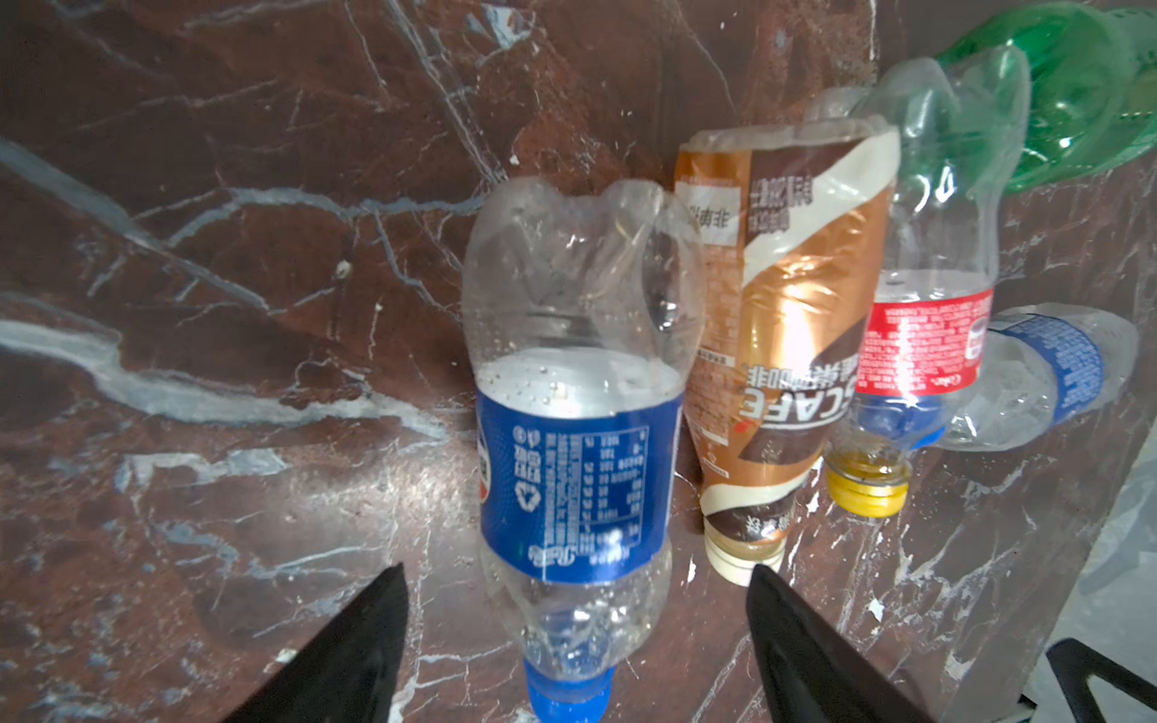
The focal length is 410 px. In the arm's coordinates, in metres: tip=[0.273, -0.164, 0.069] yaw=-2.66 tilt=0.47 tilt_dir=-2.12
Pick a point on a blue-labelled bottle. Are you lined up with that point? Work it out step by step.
Blue-labelled bottle: at (580, 272)
Where the gripper would land: (564, 578)
Offset right in the image: about 0.004 m
Offset up in the image: about 0.068 m
Image right, in the arm's axes = (cos(yaw), sin(yaw)) = (cos(-2.66), sin(-2.66)) = (-0.886, -0.463)
Image up, in the arm's axes = (-sin(yaw), cos(yaw)) = (0.463, -0.886)
Move = offset right * image right + offset up * image up = 0.004 * (-0.886, -0.463) + 0.068 * (0.463, -0.886) = (0.028, -0.062) m
Target = tip + move = (0.273, -0.164) + (0.028, -0.062) = (0.301, -0.226) m
Distance to move = sqrt(0.028^2 + (-0.062)^2) = 0.068 m
Lined up (within 0.02 m)? 0.068 >= 0.02, so no
